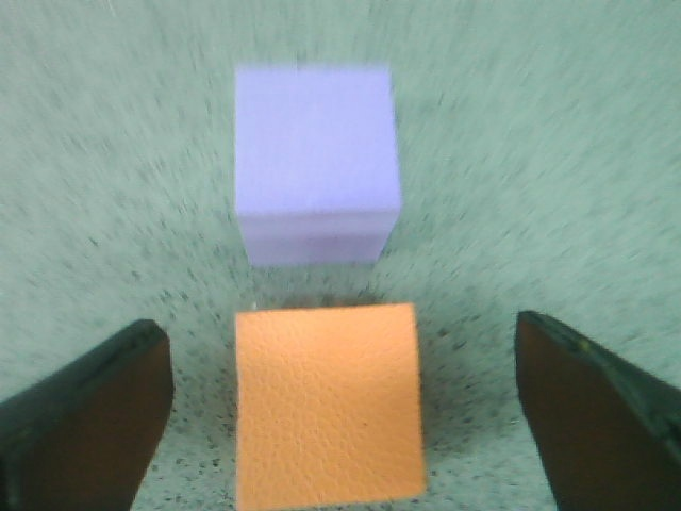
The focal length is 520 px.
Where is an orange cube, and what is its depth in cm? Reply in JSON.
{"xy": [330, 428], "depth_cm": 15.9}
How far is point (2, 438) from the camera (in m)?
0.063
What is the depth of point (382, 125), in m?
0.197
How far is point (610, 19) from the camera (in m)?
0.303
